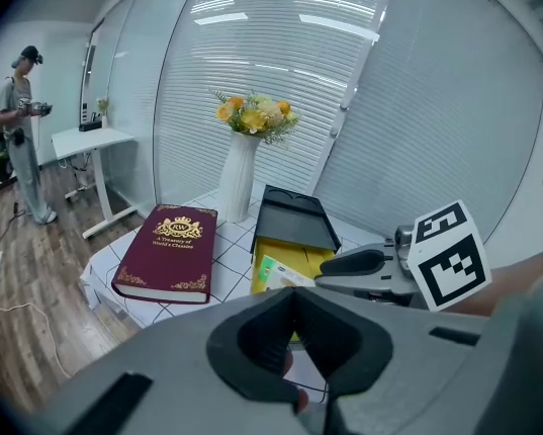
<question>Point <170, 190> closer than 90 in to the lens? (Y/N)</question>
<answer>Y</answer>
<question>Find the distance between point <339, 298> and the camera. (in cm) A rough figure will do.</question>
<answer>8 cm</answer>
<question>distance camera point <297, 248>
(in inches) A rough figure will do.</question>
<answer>16 in</answer>
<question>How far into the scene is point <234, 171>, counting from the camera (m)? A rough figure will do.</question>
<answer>0.36 m</answer>
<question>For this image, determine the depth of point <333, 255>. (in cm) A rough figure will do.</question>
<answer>35 cm</answer>
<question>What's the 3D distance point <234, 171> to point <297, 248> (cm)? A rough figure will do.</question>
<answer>26 cm</answer>
